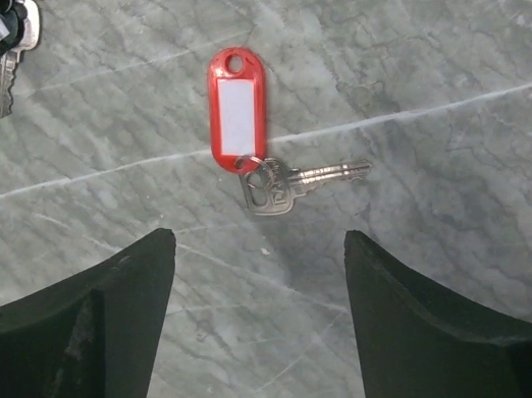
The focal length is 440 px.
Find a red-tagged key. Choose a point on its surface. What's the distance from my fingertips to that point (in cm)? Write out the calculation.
Where the fingertips would meet: pixel (255, 240), depth ≈ 14.9 cm
Red-tagged key: pixel (236, 72), depth ≈ 16.7 cm
Forward = object depth - fingertip depth = 16.7 - 14.9 = 1.8 cm
Right of the fingertips ≈ -0.8 cm
Down from the fingertips ≈ -6.1 cm
Distance = √(forward² + right² + down²) = √(1.8² + (-0.8)² + (-6.1)²) = 6.4 cm
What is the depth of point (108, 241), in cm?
20.5
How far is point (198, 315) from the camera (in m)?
0.21
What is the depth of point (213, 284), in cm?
20.6
